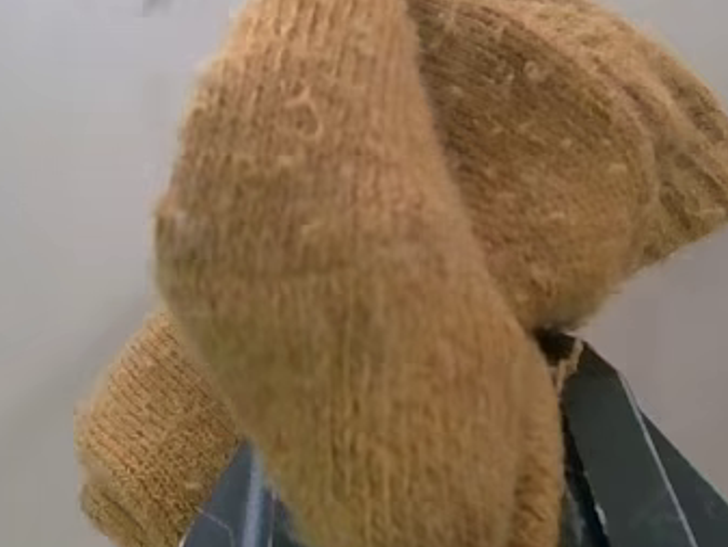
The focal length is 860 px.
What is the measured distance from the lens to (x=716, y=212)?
0.097 metres

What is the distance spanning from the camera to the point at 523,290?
0.272 ft

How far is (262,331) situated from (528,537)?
0.078ft

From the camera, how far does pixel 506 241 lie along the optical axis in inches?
3.27

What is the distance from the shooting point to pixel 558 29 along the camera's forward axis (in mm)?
86

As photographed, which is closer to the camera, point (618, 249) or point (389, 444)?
point (389, 444)

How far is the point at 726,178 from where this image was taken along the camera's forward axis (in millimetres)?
96

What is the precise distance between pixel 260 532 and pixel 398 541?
0.040 ft

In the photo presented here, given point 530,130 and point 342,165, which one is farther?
point 530,130

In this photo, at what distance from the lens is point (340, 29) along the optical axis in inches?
2.53

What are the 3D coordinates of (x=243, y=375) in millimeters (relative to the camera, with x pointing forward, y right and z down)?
(60, -9, 7)

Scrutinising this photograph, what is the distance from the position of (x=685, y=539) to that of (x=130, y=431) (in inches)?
2.42

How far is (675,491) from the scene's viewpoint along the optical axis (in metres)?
0.067

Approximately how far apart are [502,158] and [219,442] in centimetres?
4.6

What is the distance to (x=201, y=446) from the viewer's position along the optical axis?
99 millimetres

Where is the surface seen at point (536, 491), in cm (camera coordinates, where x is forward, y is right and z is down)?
(6.3, 1.3, 1.6)

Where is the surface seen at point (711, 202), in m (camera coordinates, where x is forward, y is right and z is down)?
(0.096, 0.039, -0.008)

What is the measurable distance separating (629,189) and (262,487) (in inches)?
1.84

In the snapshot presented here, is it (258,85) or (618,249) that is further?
(618,249)

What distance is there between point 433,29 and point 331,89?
0.088 feet

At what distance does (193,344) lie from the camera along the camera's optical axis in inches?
2.43
